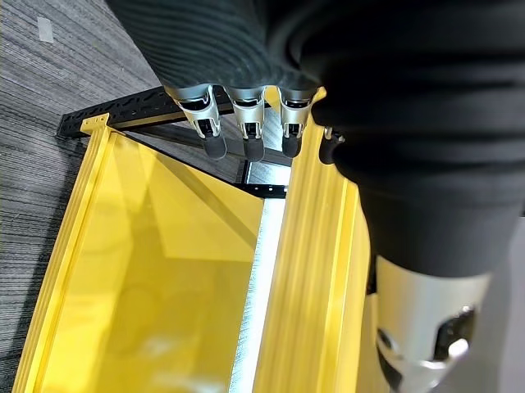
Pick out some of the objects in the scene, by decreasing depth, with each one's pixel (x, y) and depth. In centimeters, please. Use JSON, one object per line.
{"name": "white tape piece", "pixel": [45, 31], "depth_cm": 44.0}
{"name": "yellow metal shelf", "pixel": [145, 287], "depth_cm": 41.2}

